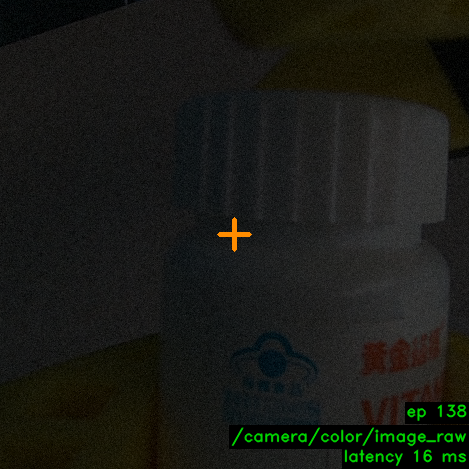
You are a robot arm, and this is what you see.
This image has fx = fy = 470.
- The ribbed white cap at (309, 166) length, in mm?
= 37
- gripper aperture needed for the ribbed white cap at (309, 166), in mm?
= 15
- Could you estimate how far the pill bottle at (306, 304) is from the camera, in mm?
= 51
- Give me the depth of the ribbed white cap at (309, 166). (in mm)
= 52
